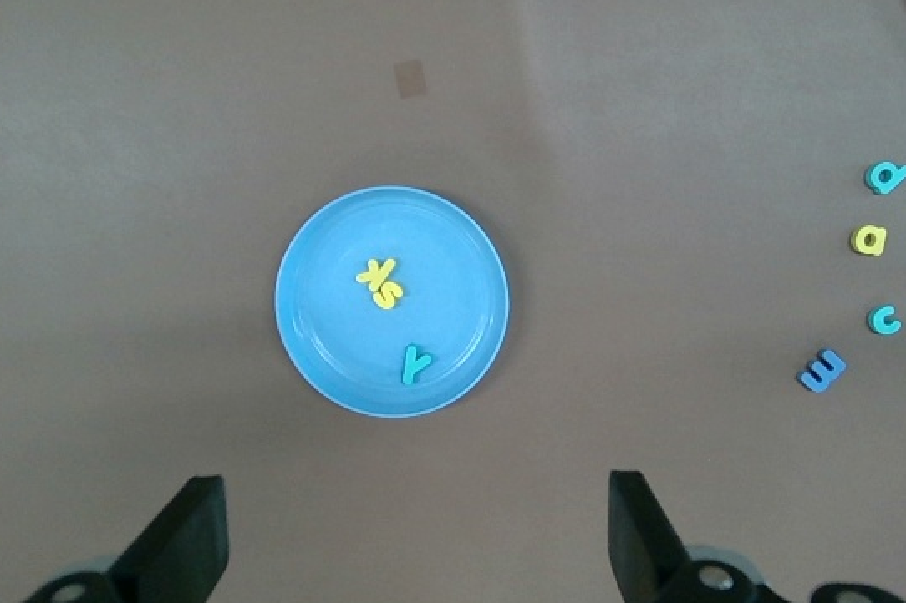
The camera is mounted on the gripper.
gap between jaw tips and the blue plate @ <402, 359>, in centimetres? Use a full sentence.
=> The gap between the jaw tips and the blue plate @ <402, 359> is about 40.7cm.
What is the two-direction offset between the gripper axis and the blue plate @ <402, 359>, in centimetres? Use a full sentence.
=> The sideways and vertical offset from the gripper's axis to the blue plate @ <402, 359> is 4.3cm left and 7.7cm down.
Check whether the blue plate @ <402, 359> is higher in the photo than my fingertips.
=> Yes.
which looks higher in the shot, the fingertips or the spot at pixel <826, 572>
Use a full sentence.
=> The fingertips are higher in the shot.
